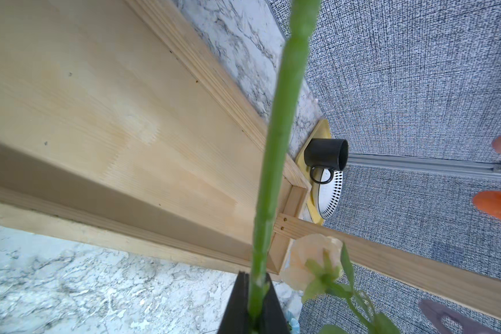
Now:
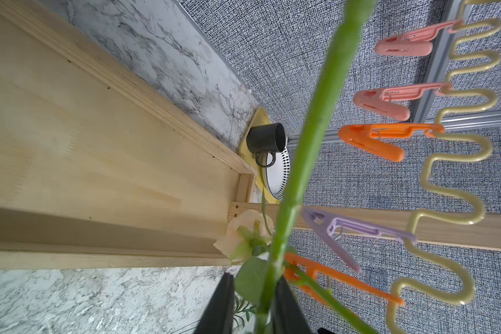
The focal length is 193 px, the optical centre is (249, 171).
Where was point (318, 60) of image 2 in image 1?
[407, 77]
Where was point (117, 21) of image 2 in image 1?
[215, 17]
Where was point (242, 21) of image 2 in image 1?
[329, 26]
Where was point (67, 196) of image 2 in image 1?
[145, 180]
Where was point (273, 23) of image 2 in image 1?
[365, 31]
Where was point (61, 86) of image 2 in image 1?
[160, 75]
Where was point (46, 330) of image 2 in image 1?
[106, 303]
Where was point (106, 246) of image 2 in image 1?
[167, 235]
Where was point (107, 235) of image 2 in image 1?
[169, 224]
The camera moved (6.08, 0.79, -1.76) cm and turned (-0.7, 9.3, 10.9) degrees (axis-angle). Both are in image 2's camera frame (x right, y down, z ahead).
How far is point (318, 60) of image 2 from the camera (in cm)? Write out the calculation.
Match in image 1: (407, 77)
Lens distortion: small, but non-square pixels can throw off triangulation
Estimated depth ≈ 50.8 cm
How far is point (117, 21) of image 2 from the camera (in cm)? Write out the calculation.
Match in image 1: (215, 17)
Lens distortion: small, but non-square pixels can throw off triangulation
Estimated depth ≈ 29.0 cm
